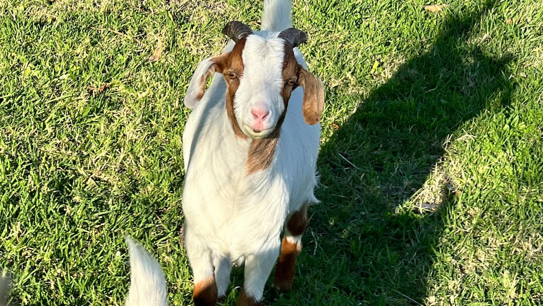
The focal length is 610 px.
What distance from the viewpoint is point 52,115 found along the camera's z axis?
14.7 feet

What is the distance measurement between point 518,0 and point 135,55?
3902 millimetres

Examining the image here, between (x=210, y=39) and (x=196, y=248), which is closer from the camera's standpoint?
(x=196, y=248)

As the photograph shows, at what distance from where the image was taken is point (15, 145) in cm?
418

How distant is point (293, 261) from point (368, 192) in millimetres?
937

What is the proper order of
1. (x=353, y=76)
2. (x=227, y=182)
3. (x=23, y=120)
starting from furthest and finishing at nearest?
(x=353, y=76), (x=23, y=120), (x=227, y=182)

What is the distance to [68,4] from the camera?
18.4 feet

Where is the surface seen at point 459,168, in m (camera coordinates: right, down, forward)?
(1.43, 0.12, 4.63)

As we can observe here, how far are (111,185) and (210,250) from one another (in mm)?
1173

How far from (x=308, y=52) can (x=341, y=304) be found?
259cm

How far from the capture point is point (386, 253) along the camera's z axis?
405 centimetres

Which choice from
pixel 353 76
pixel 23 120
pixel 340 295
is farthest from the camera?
pixel 353 76

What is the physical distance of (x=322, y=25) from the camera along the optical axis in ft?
19.1

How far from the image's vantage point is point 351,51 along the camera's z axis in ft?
18.5

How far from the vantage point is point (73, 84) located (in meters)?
4.80

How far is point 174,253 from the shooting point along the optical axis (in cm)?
377

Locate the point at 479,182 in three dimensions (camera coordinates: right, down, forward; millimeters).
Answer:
(1541, 218, 4523)

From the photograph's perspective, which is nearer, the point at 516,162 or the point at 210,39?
the point at 516,162

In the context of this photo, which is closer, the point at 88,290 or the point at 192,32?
the point at 88,290

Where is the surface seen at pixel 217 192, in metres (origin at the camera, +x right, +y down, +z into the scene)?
(-0.27, 0.19, 3.00)

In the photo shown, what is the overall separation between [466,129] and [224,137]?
268 cm

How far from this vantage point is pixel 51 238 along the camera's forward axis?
11.9 ft

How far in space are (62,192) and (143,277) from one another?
2101 millimetres
